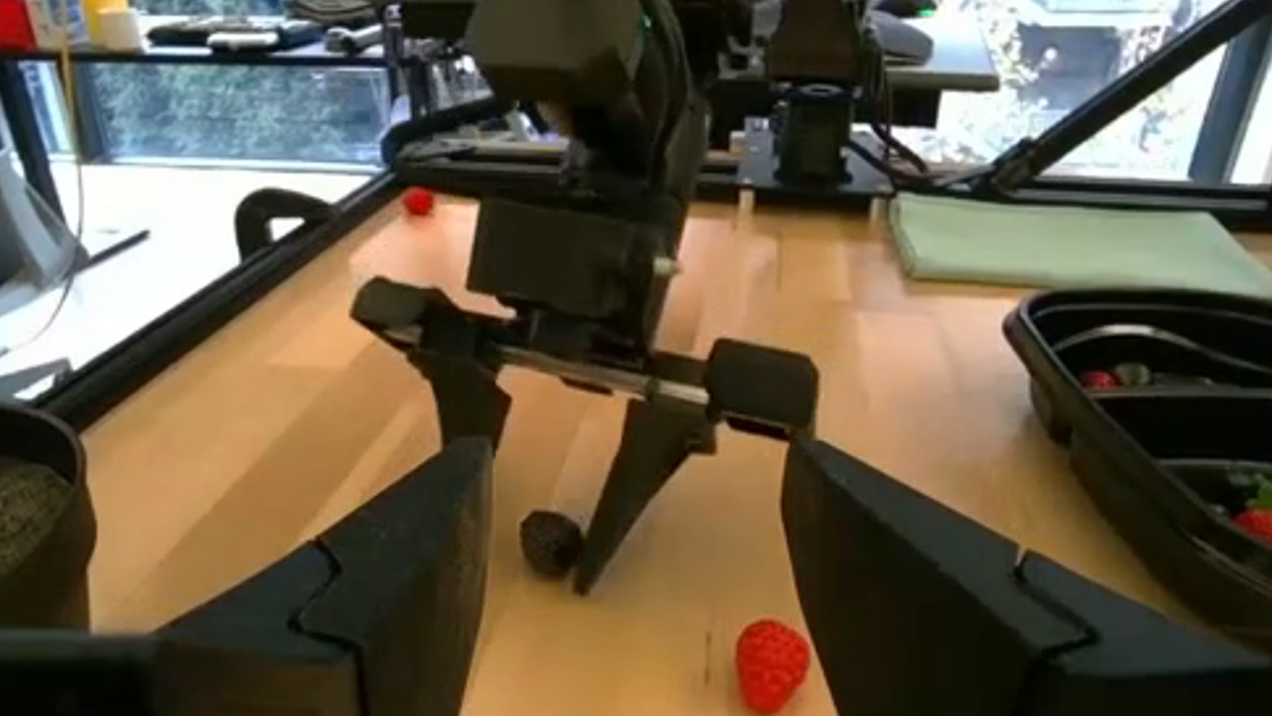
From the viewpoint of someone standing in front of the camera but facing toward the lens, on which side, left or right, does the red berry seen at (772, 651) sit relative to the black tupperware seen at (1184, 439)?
right

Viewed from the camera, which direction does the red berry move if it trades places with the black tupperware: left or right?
right

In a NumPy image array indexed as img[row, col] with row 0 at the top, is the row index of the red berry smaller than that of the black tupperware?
no

